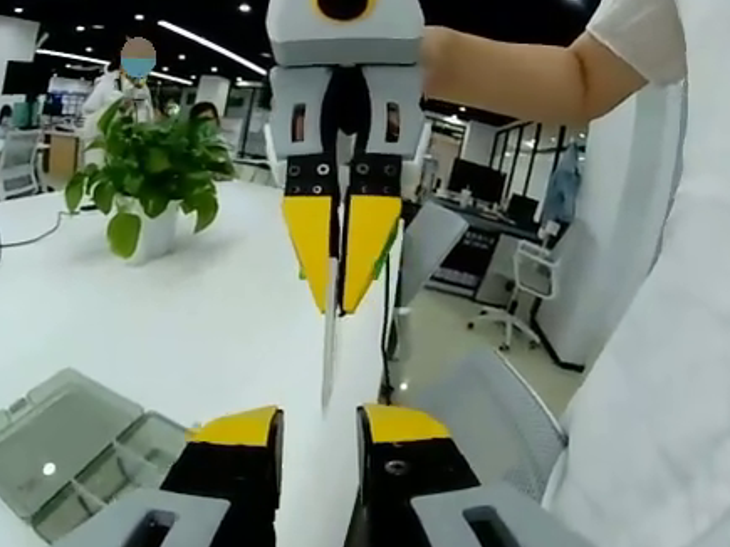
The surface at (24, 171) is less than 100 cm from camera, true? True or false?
false

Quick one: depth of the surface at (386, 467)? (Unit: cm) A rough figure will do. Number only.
8

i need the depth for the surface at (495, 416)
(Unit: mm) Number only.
258

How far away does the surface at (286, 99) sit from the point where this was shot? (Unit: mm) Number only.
160

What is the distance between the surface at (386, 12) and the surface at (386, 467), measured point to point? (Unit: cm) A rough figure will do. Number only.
18

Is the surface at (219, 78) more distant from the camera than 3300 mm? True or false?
true

